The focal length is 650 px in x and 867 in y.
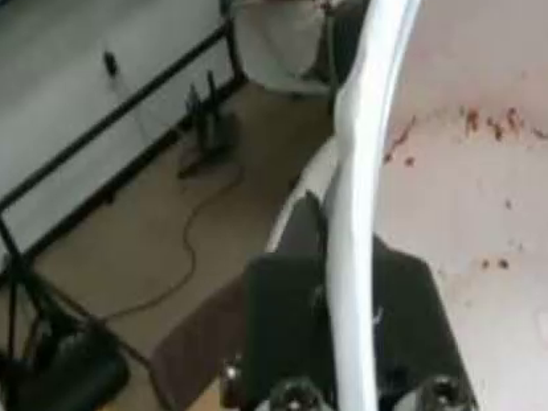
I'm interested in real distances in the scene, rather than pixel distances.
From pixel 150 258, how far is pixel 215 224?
11.39 inches

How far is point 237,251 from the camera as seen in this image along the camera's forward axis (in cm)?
250.5

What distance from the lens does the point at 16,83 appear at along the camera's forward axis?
2712mm

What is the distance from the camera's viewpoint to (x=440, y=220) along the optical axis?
0.673ft

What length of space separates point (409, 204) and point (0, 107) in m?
2.773

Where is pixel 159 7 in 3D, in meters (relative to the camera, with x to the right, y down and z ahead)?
(-0.539, -0.698, 3.059)

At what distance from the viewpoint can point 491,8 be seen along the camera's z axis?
0.662 ft

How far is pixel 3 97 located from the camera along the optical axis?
106.09 inches

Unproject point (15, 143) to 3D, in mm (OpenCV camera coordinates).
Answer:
(-1112, -199, 2760)

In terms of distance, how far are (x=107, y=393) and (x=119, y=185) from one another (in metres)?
1.233

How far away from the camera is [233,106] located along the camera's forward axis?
3422 mm

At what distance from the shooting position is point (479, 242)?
8.19 inches

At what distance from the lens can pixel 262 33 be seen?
197.0cm

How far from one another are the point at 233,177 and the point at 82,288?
2.474 ft

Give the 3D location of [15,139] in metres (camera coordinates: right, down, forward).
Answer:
(-1.111, -0.212, 2.757)

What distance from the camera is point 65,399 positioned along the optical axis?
195.6cm
